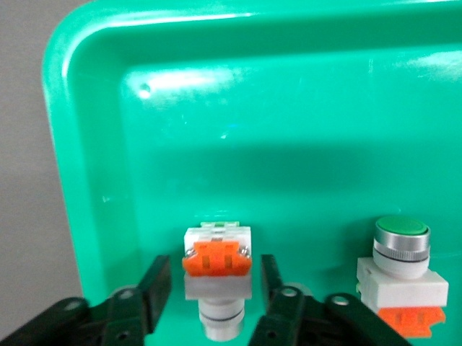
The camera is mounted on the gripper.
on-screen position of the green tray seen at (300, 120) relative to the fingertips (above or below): Above.
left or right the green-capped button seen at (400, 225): Right.
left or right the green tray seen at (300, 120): Right.
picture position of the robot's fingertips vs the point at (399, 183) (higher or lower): Lower.
